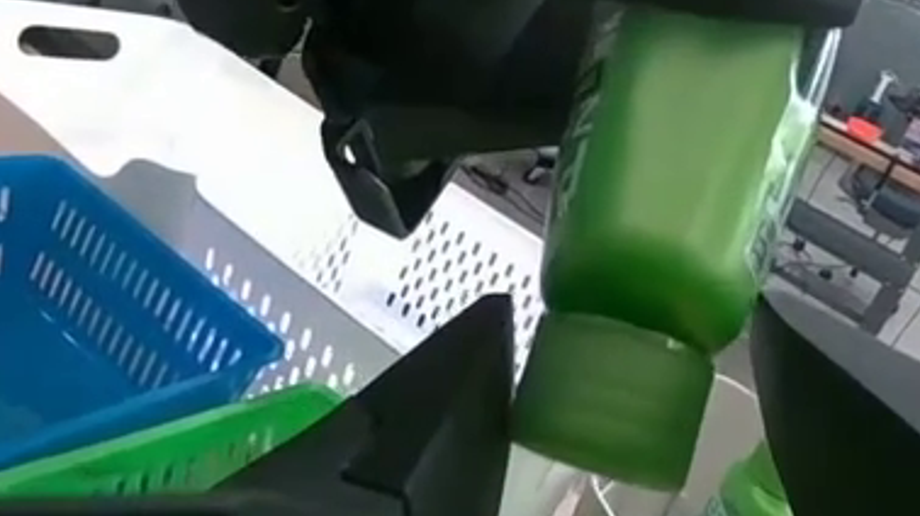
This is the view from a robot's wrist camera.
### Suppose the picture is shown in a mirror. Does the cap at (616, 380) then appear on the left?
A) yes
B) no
A

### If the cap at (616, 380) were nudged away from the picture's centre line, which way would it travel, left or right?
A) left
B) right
B

